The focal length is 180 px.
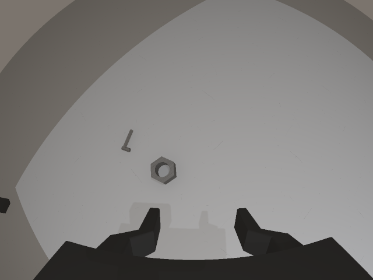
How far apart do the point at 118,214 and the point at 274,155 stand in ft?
0.80

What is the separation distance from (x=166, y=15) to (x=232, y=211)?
79.88 inches

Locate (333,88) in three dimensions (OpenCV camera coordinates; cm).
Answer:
(30.0, -10.4, 26.3)

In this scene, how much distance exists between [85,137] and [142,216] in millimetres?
176

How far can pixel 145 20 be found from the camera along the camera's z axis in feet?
5.28

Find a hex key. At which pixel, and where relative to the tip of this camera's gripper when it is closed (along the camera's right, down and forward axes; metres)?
(126,142), offset (-0.102, -0.055, 0.147)

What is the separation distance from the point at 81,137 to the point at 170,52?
0.800 feet

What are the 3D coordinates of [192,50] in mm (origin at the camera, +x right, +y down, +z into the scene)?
(12, -182, 330)

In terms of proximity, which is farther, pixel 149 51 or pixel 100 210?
pixel 149 51

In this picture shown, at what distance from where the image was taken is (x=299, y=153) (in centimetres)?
23.2

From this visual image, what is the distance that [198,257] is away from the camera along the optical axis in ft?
0.66

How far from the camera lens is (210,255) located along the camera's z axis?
200mm

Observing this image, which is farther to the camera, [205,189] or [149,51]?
[149,51]

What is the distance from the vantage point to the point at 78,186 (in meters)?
0.26

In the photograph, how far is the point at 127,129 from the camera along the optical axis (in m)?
0.28

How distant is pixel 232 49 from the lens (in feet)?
1.05

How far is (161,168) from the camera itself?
9.90 inches

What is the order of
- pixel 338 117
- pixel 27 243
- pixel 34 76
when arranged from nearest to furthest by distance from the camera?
pixel 338 117, pixel 27 243, pixel 34 76

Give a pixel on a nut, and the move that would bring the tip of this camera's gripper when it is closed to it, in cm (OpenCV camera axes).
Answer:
[157,167], offset (-5.0, -2.0, 12.1)
